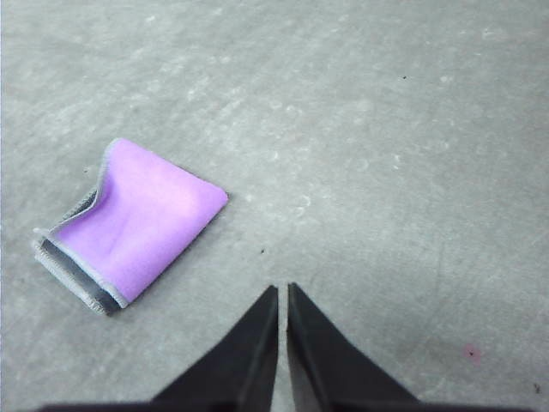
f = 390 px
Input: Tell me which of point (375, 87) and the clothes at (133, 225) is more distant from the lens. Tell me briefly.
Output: point (375, 87)
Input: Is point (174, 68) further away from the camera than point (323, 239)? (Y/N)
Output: Y
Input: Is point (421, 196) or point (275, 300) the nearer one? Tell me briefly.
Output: It's point (275, 300).
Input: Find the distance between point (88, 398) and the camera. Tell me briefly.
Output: Estimated at 26.3 cm.
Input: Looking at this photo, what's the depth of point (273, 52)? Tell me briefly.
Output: Roughly 47.2 cm.
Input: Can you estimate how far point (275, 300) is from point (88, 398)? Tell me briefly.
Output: Straight line: 22.3 cm.
